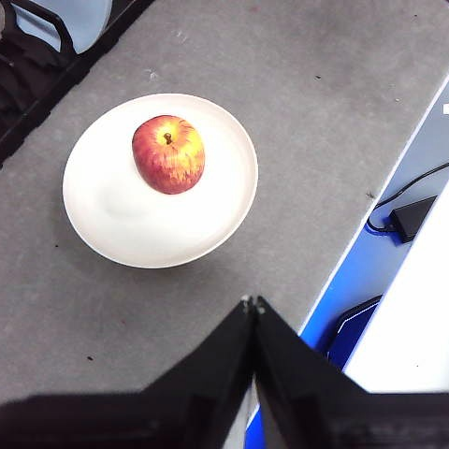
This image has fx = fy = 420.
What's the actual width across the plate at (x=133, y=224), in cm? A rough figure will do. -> I'd put it at 20 cm.
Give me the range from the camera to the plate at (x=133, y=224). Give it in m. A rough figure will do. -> It's roughly 0.44 m from the lens.
